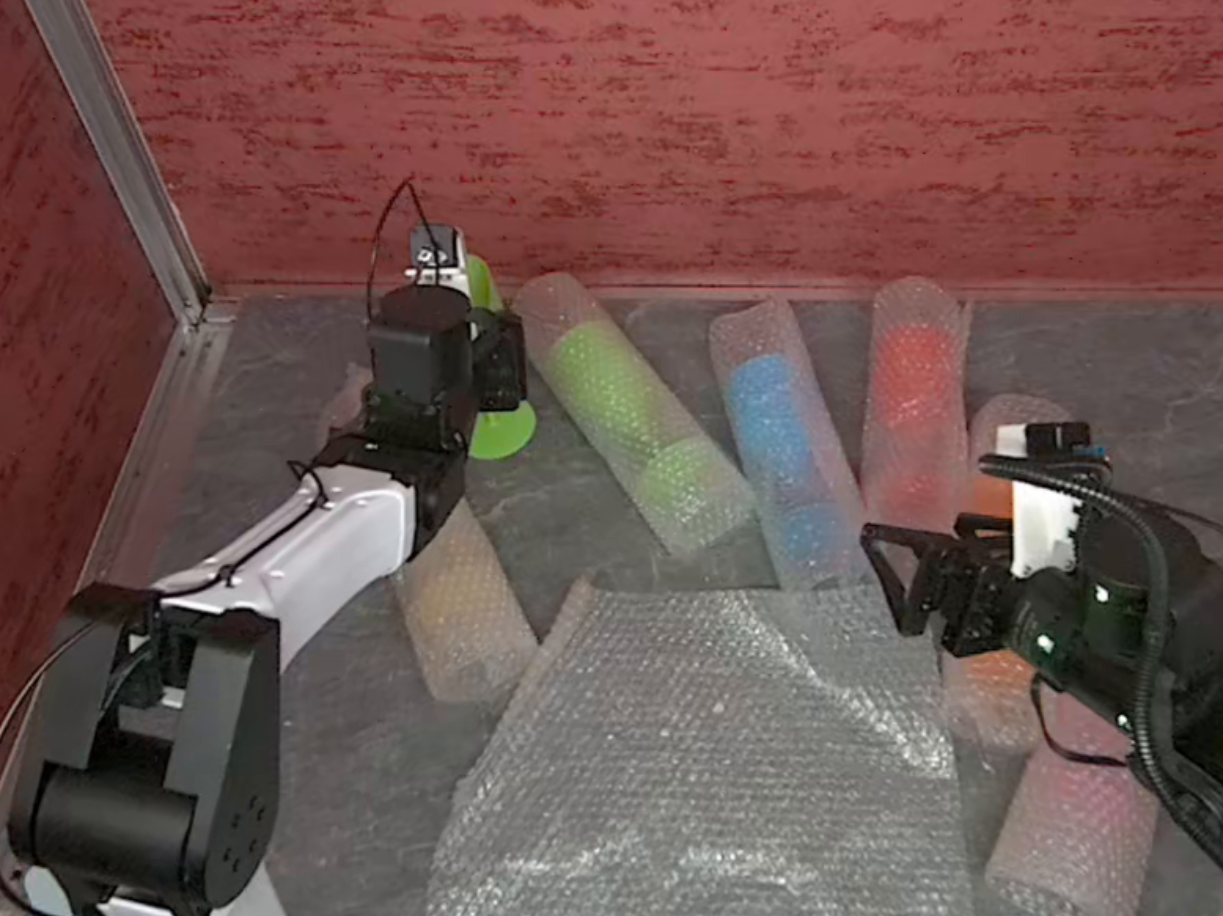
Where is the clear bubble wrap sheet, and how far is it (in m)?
(665, 754), 0.906 m
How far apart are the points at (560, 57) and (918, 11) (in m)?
0.320
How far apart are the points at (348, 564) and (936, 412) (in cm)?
57.8
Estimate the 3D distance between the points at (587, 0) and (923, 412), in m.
0.468
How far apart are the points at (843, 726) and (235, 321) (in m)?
0.772
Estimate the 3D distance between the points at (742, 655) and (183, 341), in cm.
72.8
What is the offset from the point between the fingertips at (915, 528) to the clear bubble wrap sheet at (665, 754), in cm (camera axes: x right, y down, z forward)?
-17.1, 19.5, 13.7
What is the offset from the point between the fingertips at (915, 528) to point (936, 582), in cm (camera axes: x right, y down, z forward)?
-0.8, 2.1, -9.6
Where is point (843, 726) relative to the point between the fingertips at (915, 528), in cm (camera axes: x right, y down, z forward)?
-2.7, 17.9, 15.8
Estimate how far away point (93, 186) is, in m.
1.088
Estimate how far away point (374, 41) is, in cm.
102.2
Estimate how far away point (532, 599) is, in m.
0.994
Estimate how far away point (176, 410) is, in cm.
116.3
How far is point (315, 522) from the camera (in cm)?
60.5
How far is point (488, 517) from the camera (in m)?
1.054
